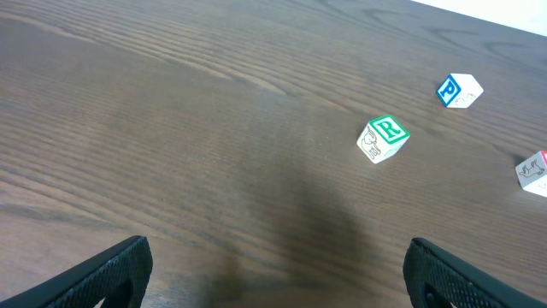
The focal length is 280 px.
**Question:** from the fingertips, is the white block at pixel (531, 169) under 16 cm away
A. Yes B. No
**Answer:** B. No

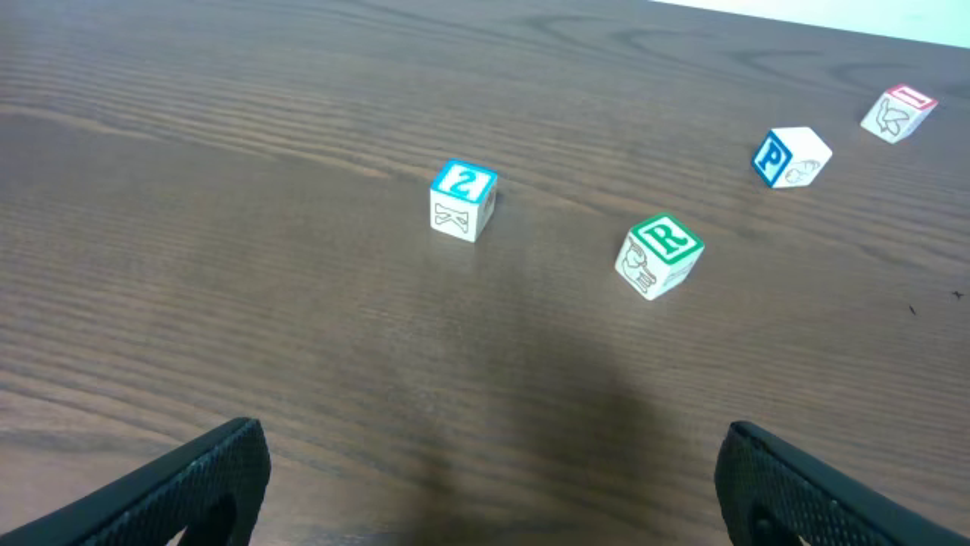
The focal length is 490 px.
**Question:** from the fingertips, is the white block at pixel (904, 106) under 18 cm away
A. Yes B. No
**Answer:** B. No

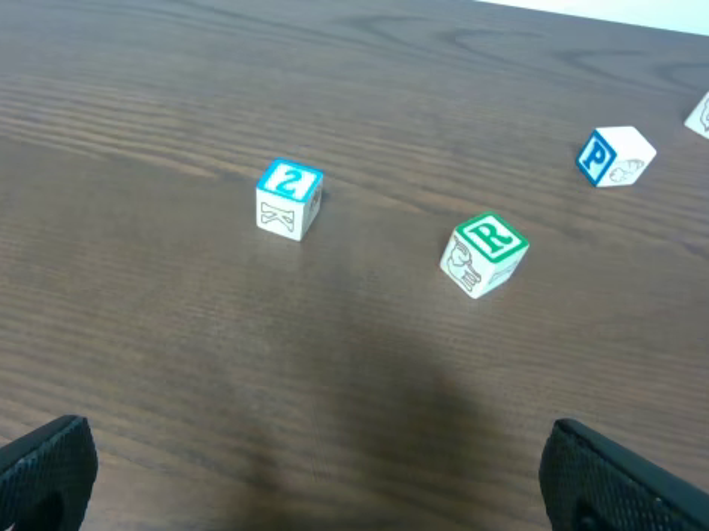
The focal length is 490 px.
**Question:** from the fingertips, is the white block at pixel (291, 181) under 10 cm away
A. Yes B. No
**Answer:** B. No

